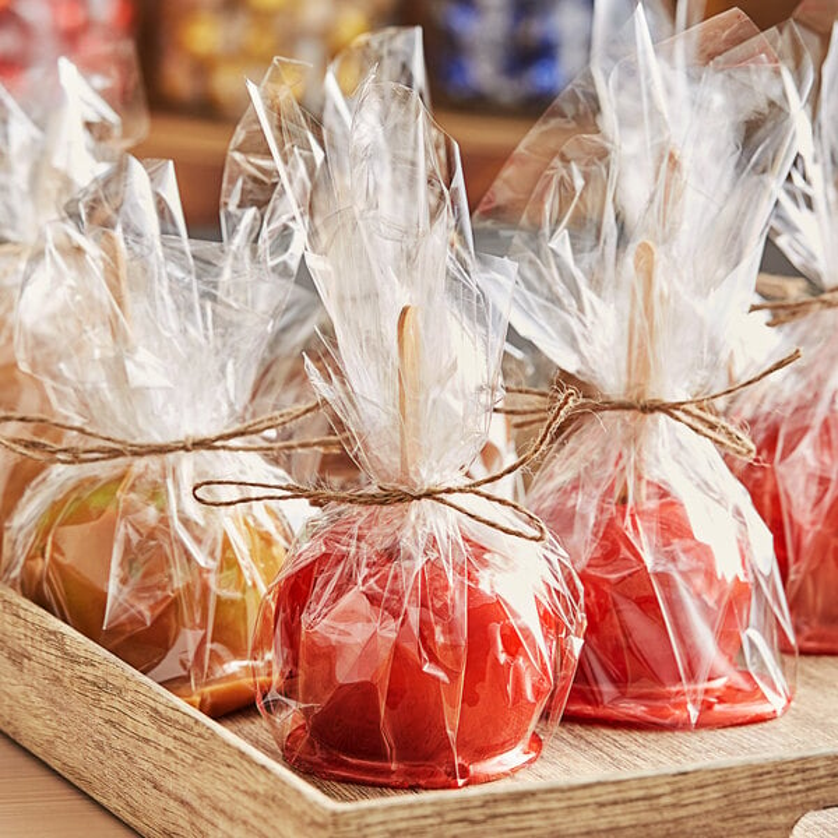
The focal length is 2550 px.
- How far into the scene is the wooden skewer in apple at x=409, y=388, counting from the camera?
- 683 millimeters
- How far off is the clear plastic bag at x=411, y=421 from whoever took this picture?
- 682 millimeters
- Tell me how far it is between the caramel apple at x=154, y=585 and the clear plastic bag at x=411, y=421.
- 108 millimeters
